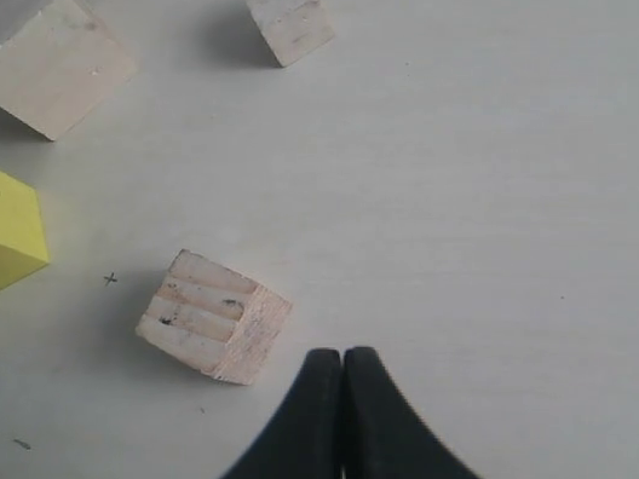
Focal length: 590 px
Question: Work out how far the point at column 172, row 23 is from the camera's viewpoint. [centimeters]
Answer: It's roughly 43.4 cm from the lens.

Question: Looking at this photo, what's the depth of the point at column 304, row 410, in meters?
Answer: It's roughly 0.091 m from the lens.

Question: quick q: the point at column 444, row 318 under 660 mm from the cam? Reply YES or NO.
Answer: YES.

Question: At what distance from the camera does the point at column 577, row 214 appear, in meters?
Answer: 0.303 m from the camera.

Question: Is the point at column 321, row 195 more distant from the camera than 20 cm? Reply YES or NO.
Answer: YES.

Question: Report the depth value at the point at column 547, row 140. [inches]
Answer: It's 12.6 in away.

